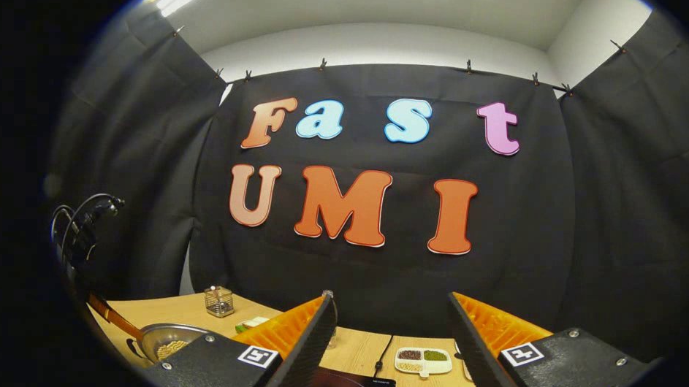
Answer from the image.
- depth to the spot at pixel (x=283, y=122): 93.4 cm
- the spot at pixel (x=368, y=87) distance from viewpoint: 87.8 cm
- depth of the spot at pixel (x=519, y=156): 66.4 cm
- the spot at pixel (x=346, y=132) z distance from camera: 84.0 cm
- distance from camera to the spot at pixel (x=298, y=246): 82.7 cm
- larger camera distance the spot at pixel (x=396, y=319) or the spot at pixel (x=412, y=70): the spot at pixel (x=412, y=70)
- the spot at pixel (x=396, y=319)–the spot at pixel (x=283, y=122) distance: 97.6 cm
